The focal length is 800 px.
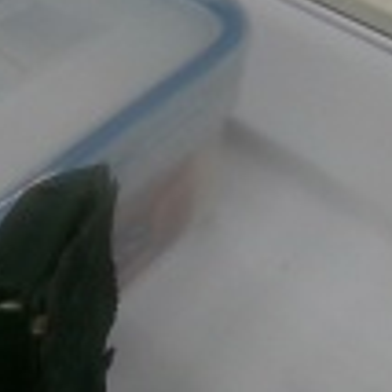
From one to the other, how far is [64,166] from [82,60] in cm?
3.3

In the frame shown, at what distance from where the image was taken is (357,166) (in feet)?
0.844

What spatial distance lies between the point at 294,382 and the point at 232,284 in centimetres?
3.5

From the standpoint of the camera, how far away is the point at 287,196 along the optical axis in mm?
248

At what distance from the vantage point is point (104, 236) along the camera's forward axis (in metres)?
0.091

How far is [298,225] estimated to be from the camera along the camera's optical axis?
24.0cm

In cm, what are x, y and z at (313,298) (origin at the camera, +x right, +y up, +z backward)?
(3.3, -2.9, -22.3)

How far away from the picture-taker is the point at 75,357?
0.263ft

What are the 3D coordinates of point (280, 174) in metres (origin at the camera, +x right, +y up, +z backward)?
(0.027, 0.007, -0.254)

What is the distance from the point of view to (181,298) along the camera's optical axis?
22.2 centimetres

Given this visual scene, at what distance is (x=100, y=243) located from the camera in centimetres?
8.9

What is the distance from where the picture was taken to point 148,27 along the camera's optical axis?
189mm

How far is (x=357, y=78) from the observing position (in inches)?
11.31

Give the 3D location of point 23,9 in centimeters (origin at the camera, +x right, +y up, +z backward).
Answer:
(-4.1, 4.5, -19.2)

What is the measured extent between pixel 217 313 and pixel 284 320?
0.018 m

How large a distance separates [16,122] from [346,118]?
0.455 ft
